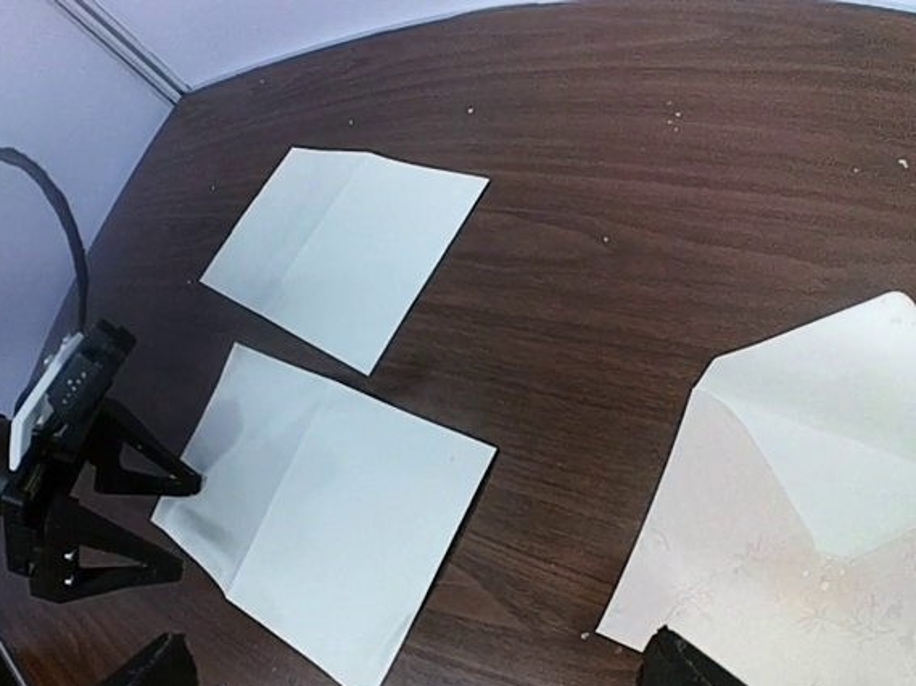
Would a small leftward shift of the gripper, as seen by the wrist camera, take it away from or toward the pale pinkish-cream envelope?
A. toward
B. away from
B
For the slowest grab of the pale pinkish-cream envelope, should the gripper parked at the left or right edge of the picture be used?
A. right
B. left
B
